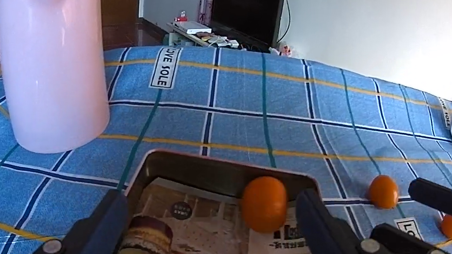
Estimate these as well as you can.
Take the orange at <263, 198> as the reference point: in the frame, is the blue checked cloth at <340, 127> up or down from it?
up
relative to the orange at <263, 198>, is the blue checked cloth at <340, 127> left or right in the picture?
right
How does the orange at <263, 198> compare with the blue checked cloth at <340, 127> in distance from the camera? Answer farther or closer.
closer
